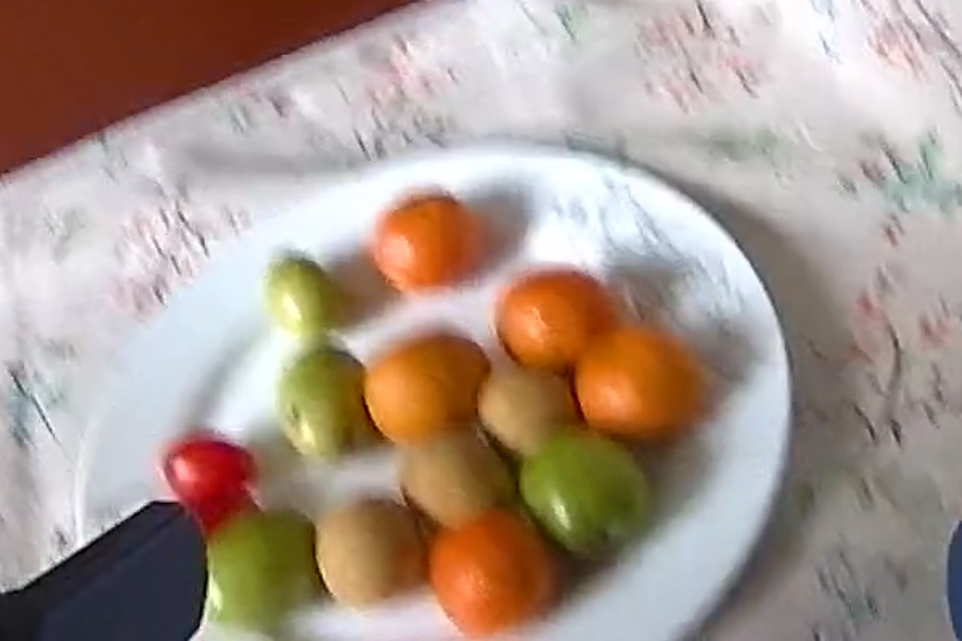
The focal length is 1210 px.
Operator: the spot where the small orange near (640, 385) is: what camera-relative move (left/right, up/down, forward/back) gets the green fruit near (587, 487) there?
A. 14 mm right, 22 mm up, 21 mm forward
B. 14 mm right, 22 mm down, 21 mm forward
Robot: A
Operator: Is the small orange near (640, 385) narrower than 50 mm or not?
A. No
B. Yes
Robot: B
Operator: Is the green fruit near (587, 487) skinnier than 50 mm?
A. No
B. Yes
Robot: B
